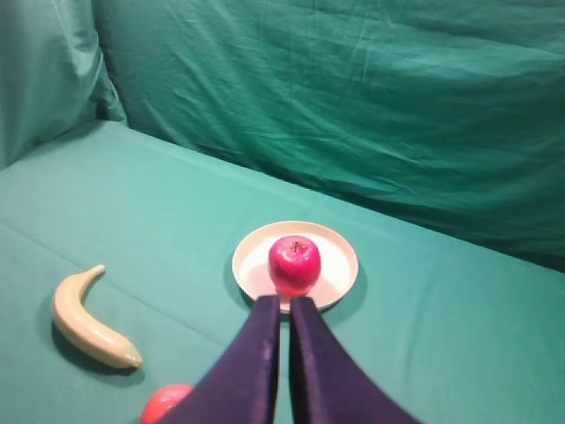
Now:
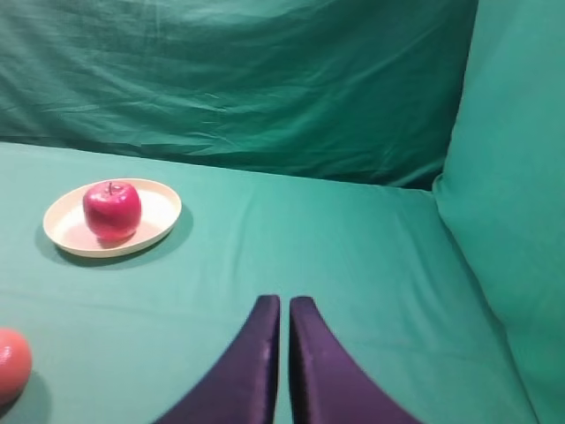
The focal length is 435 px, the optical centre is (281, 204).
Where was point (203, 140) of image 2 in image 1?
[387, 186]
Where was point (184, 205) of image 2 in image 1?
[361, 267]
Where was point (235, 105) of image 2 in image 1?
[431, 159]
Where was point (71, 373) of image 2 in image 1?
out of view
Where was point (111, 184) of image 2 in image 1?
[297, 241]
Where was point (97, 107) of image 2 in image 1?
[289, 137]
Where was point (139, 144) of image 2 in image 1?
[321, 177]
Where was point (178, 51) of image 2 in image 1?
[381, 98]
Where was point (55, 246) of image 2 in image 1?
[239, 289]
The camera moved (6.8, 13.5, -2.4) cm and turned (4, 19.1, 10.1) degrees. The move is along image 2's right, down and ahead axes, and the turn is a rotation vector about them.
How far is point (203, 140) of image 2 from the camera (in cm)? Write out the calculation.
In image 1: (387, 186)
Lens distortion: small
Without the rotation = (387, 186) rotated by (-4, -19.1, -10.1) degrees = (238, 211)
Disparity in y = 211 - 140 = 71 px
Pixels from centre = 211 - 204 = 7 px
Depth = (focal length * move down - pixels from centre * move ahead) / disparity = (435 * 13.5 - 7 * (-2.4)) / 71 = (5872.5 - (-16.8)) / 71 = 5889.3 / 71 = 82.9 cm
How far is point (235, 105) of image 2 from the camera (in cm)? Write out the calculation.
In image 1: (431, 159)
Lens distortion: small
Without the rotation = (431, 159) rotated by (-4, -19.1, -10.1) degrees = (274, 179)
Disparity in y = 179 - 105 = 74 px
Pixels from centre = 179 - 204 = -25 px
Depth = (focal length * move down - pixels from centre * move ahead) / disparity = (435 * 13.5 - (-25) * (-2.4)) / 74 = (5872.5 - 60) / 74 = 5812.5 / 74 = 78.5 cm
